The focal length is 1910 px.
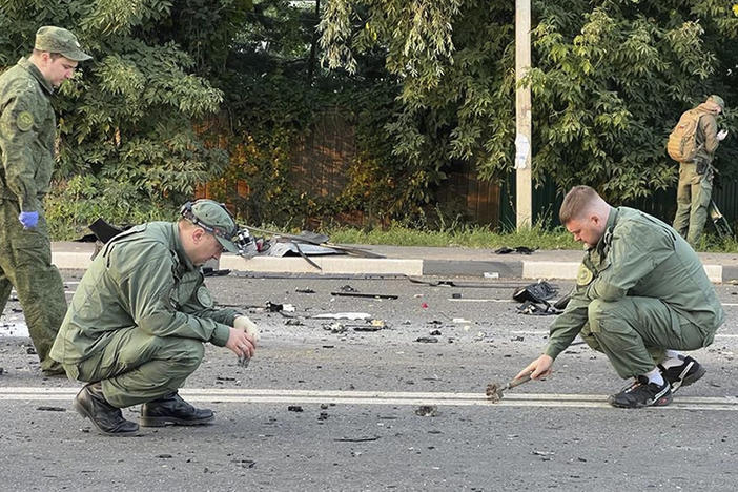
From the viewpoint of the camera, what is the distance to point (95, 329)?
27.9 ft

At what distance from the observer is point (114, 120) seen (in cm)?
2656

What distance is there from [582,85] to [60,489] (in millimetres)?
19450

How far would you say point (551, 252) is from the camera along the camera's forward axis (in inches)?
913

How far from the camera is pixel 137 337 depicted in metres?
8.42

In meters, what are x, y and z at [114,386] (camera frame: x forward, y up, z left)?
(8.57, -0.63, 1.15)

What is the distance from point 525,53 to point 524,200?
1.99 meters

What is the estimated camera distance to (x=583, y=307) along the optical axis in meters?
9.77

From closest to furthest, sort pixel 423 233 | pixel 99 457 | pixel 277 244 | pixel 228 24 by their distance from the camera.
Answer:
pixel 99 457 → pixel 277 244 → pixel 423 233 → pixel 228 24

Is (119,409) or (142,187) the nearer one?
(119,409)

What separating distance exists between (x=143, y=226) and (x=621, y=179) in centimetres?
1998

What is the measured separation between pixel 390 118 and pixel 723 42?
648 cm

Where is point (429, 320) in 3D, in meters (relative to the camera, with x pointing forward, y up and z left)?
(15.24, -0.59, -0.48)

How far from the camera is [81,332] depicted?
850cm

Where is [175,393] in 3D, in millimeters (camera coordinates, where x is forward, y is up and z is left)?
(9141, -708, 930)

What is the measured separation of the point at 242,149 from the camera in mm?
33491

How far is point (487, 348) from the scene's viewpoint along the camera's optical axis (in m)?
13.0

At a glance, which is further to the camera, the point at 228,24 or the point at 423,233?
the point at 228,24

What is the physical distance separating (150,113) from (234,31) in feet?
15.9

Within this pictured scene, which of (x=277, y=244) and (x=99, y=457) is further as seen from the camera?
(x=277, y=244)

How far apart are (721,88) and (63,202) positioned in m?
10.3

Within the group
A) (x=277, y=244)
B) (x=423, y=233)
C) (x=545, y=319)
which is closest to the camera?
(x=545, y=319)

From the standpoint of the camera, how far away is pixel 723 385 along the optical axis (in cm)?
1104
